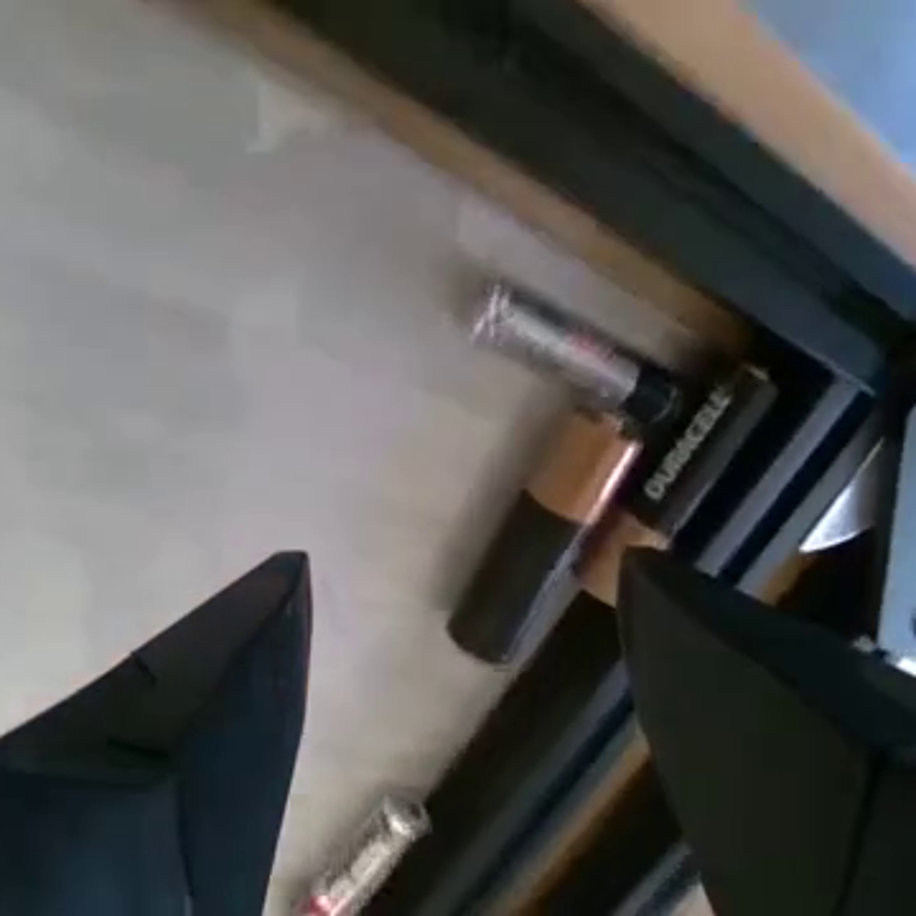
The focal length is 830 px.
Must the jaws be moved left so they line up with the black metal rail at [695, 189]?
No.
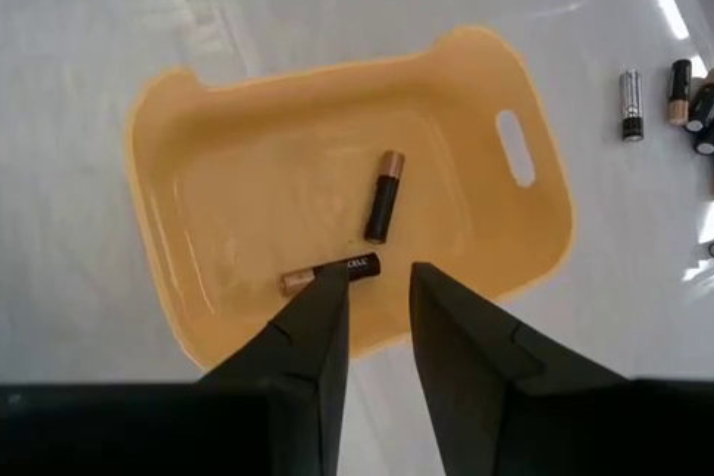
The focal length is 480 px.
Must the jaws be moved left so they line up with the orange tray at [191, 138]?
Yes.
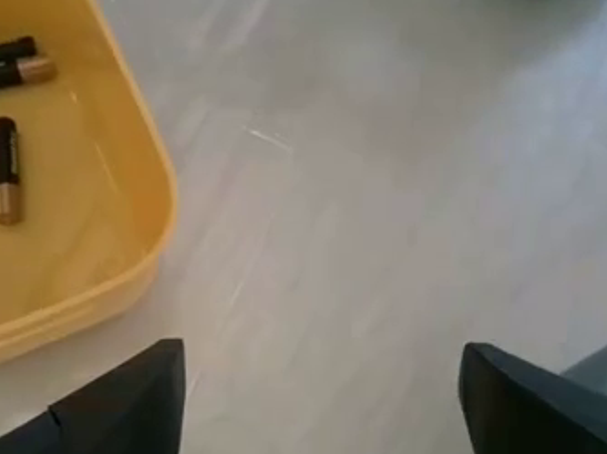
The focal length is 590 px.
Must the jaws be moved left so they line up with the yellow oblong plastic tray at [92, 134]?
Yes.
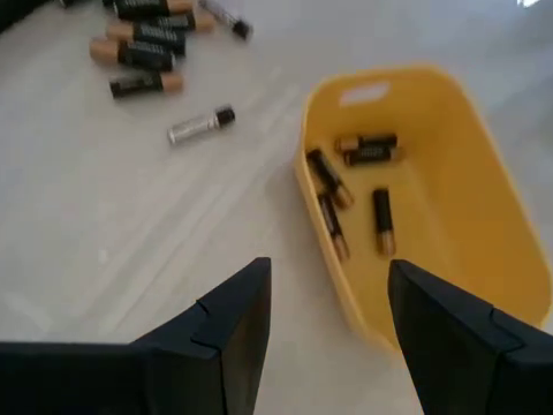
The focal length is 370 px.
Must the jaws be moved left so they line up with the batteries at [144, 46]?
Yes.
